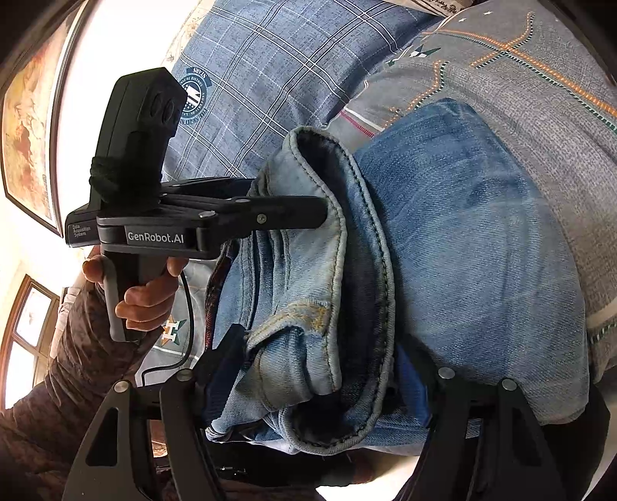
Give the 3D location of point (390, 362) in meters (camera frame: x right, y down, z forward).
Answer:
(0.035, 0.045, 0.097)

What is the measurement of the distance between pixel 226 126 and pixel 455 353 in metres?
0.58

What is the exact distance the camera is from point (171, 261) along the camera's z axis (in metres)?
0.16

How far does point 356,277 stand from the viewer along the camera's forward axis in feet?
0.37

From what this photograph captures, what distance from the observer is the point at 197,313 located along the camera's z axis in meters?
0.53

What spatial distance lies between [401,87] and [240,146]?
0.41m

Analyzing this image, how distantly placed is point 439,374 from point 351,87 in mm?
464

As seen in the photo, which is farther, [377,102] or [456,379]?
[377,102]

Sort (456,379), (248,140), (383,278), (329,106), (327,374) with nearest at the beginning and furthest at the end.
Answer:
(456,379) → (327,374) → (383,278) → (329,106) → (248,140)

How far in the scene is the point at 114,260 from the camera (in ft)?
0.41

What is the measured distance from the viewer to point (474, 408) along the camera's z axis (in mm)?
56

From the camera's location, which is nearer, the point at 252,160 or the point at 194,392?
the point at 194,392

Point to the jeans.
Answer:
(443, 251)

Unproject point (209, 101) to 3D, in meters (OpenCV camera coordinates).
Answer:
(-0.246, -0.385, 0.433)

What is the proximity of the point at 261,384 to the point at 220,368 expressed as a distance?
0.03 metres

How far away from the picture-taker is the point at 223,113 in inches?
17.56

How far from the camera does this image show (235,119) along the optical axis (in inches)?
17.76

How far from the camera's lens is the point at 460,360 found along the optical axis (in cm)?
7.8
